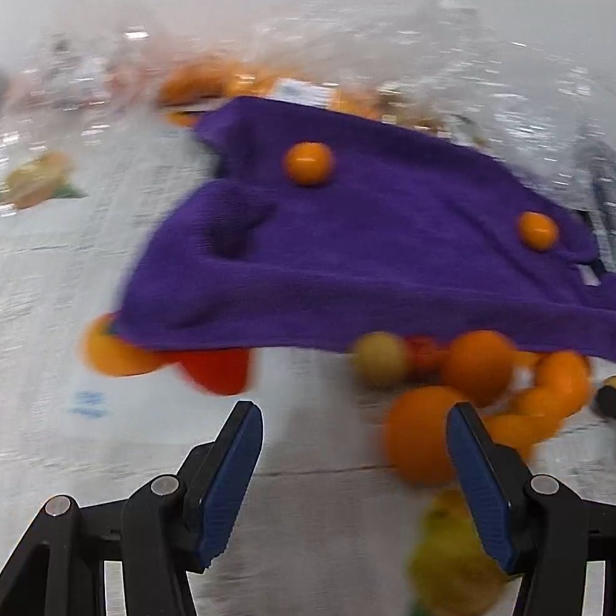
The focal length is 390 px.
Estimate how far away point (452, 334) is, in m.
0.20
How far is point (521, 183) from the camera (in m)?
0.35
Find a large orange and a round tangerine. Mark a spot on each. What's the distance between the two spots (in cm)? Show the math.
Large orange: pixel (415, 445), depth: about 14.3 cm
Round tangerine: pixel (310, 162), depth: about 25.3 cm
Gap across the image: about 16.4 cm
Depth gap = 25.3 - 14.3 = 11.0 cm
Straight-line distance = sqrt(gap across the image^2 + depth gap^2) = sqrt(16.4^2 + 11.0^2) = 19.7 cm
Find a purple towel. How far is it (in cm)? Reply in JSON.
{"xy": [408, 244], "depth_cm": 26.2}
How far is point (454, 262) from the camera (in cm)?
26.7
